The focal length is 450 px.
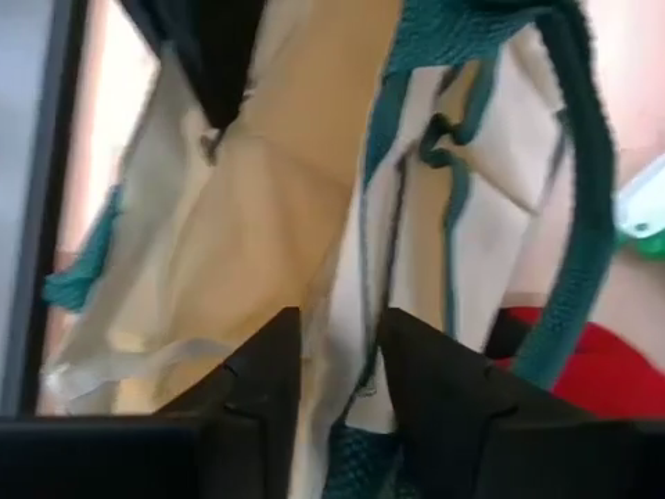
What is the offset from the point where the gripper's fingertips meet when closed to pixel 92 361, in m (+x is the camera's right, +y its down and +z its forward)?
(-0.071, 0.012, 0.013)

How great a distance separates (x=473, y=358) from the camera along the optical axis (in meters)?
0.078

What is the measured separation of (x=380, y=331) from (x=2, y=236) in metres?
1.903

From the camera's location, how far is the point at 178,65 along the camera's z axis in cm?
12.5

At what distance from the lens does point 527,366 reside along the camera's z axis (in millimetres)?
118

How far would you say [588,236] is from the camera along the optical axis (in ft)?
0.392

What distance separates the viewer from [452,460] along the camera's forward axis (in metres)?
0.069

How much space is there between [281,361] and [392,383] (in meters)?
0.030

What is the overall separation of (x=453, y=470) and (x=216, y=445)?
0.140 ft

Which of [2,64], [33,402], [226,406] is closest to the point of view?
[226,406]

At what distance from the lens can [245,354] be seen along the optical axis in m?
0.078

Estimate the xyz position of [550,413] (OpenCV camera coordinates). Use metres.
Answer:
(0.029, 0.022, 0.061)

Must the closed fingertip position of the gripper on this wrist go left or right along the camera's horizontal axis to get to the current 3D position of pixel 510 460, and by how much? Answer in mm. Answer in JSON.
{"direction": "right", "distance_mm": 18}

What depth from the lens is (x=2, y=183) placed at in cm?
159.7

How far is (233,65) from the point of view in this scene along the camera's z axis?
124mm

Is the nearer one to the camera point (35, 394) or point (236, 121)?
point (236, 121)

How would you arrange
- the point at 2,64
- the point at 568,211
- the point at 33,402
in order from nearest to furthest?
the point at 568,211 → the point at 33,402 → the point at 2,64

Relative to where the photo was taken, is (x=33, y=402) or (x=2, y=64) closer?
(x=33, y=402)

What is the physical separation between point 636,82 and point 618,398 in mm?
142

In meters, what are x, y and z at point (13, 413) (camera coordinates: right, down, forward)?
(-0.219, 0.113, 0.289)

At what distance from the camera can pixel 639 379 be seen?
160 millimetres

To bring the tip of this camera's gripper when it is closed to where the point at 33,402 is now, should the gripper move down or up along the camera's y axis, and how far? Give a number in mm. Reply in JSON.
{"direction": "down", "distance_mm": 88}

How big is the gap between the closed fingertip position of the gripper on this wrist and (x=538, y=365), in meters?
0.051

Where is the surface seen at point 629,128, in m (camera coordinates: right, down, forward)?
(0.133, -0.054, 0.209)

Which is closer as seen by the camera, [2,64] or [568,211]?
[568,211]

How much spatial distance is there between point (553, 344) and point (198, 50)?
118mm

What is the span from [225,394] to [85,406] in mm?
83
